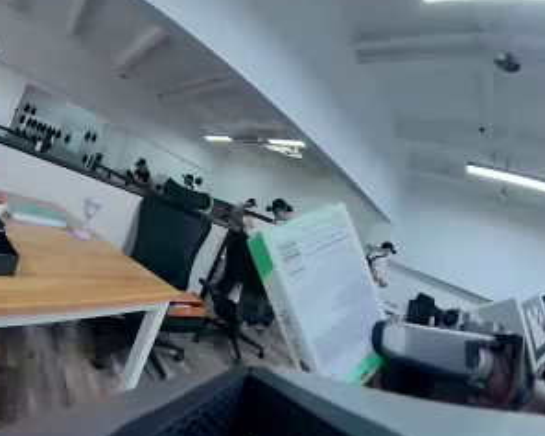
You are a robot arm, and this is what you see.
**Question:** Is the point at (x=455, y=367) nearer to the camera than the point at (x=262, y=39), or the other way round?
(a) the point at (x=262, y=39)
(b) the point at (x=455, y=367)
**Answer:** b

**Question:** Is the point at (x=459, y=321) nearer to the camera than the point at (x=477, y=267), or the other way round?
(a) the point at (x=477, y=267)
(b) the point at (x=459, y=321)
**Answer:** b

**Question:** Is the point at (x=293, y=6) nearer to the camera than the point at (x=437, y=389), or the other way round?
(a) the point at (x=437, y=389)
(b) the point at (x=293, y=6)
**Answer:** a

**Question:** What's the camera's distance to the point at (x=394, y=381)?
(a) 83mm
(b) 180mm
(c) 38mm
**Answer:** b

